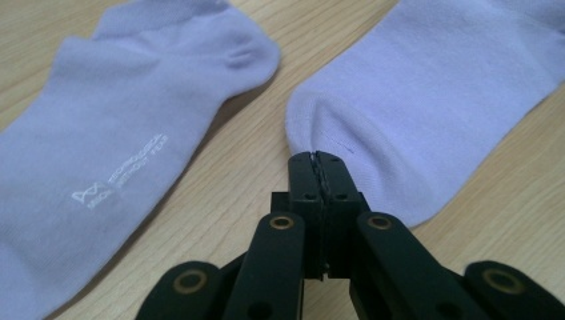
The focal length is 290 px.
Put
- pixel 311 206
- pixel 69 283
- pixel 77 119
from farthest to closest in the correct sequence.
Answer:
pixel 77 119 > pixel 69 283 > pixel 311 206

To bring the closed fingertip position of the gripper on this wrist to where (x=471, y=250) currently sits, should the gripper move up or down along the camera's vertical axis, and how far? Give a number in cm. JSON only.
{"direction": "down", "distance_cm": 3.0}

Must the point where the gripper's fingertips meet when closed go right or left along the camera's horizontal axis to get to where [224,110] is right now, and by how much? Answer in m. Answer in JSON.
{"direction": "left", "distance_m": 0.038}

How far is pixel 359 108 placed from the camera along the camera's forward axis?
0.409ft

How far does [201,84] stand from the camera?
13.4 cm

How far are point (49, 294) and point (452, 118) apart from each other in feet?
0.582

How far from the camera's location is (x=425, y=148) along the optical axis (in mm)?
119

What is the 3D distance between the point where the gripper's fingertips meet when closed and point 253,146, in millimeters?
34

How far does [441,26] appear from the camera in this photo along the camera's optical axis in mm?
142

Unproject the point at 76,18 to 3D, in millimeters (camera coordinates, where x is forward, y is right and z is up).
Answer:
(158, -114, 78)

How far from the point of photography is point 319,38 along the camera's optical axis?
157 millimetres

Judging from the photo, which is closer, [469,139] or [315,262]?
[315,262]

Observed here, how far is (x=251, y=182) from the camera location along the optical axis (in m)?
0.128

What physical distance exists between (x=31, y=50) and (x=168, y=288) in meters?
0.167

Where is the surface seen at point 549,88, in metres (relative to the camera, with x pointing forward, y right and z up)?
(0.138, 0.128, 0.034)

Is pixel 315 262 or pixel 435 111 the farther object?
pixel 435 111

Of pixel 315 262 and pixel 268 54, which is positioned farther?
pixel 268 54

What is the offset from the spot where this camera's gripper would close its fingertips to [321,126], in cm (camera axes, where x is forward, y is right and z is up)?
(0.4, 0.6, 2.1)

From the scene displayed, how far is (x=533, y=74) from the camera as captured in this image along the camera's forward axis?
0.138 m

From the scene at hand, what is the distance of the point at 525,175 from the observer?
132mm

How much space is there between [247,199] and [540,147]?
0.140 m

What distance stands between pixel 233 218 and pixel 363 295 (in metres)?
0.067

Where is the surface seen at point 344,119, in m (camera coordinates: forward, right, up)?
(0.117, 0.025, 0.017)

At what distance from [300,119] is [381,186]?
40 mm

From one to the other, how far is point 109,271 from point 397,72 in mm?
152

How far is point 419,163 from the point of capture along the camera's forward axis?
0.114m

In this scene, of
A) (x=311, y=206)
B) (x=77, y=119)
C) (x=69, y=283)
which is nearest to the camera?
(x=311, y=206)
